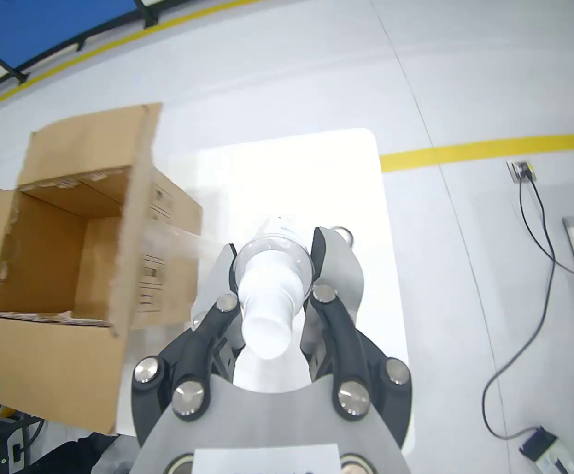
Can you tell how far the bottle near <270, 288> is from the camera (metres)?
0.083 metres
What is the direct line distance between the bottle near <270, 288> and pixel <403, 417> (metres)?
0.055 metres
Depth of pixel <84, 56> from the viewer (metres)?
1.684 metres
